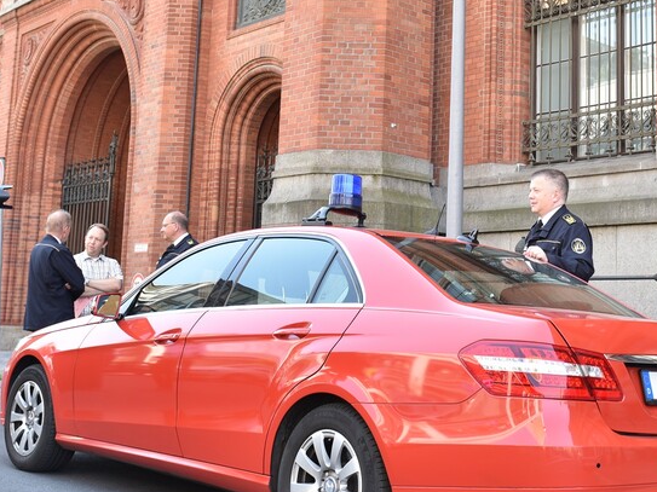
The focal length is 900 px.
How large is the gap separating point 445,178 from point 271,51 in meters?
3.59

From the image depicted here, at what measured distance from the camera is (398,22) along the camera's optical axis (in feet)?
39.1

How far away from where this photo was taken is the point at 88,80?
18.9m

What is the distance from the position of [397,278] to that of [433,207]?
8045mm

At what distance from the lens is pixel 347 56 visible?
11732 mm

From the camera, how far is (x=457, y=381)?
11.3 ft

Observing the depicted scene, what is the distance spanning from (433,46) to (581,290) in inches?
339

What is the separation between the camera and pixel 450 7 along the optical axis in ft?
40.4

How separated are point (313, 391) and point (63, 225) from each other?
5.12m

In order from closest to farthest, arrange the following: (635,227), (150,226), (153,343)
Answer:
(153,343) → (635,227) → (150,226)

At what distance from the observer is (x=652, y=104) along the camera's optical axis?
10.3 meters

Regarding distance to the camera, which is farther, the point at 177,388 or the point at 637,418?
the point at 177,388

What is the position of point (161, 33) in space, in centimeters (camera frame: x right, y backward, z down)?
(-275, -1509, -352)

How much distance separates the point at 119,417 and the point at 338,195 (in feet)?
13.2

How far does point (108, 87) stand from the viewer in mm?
19315

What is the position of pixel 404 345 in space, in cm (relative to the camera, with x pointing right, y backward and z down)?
(31, -366, 40)

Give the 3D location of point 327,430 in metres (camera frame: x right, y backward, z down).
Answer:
(0.00, -3.85, 0.79)

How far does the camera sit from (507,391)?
3316 mm

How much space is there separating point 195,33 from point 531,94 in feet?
19.6

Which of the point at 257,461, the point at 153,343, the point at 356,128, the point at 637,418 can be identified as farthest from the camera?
the point at 356,128

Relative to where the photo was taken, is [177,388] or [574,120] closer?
[177,388]

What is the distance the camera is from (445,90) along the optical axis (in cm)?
1229
